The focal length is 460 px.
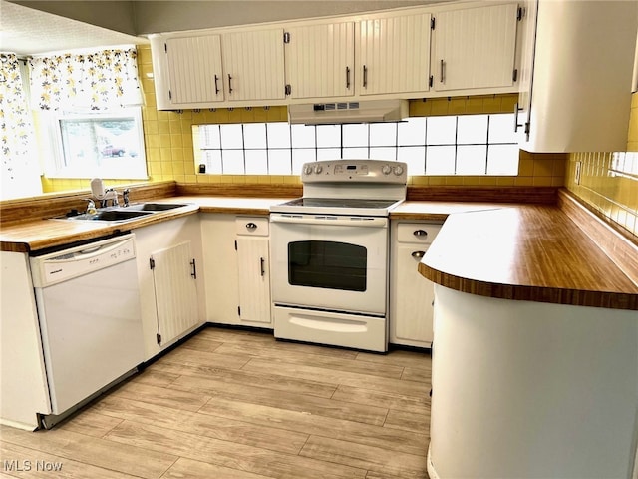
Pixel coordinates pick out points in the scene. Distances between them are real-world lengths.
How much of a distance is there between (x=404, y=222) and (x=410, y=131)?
0.92 m

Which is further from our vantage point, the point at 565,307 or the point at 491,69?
the point at 491,69

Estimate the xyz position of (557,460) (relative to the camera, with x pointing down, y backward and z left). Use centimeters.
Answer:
(65, -135, -70)

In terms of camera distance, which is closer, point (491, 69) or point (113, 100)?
point (491, 69)

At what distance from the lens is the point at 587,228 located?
1967 millimetres

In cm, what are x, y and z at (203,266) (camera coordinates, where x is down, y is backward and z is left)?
(20, -330, 83)

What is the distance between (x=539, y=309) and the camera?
129cm

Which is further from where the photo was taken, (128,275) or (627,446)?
(128,275)

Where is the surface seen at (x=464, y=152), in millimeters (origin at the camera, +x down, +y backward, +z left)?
(-618, -3254, -1027)

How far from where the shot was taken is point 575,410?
1.31 metres

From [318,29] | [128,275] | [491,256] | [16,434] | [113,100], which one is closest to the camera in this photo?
[491,256]

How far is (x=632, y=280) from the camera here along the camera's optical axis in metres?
1.28

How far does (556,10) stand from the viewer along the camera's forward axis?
56.0 inches

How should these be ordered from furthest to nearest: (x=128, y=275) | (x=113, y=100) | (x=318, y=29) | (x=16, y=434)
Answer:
(x=113, y=100), (x=318, y=29), (x=128, y=275), (x=16, y=434)

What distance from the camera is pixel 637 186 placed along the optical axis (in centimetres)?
140

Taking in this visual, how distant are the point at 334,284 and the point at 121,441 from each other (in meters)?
1.45

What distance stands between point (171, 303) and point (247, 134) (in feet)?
5.12

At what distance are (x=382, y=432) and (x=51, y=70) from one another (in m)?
4.07

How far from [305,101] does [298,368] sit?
1764 mm

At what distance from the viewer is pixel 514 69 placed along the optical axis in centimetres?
267

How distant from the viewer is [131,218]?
112 inches

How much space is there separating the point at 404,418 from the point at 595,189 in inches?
53.5

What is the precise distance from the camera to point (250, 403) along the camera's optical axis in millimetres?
2375
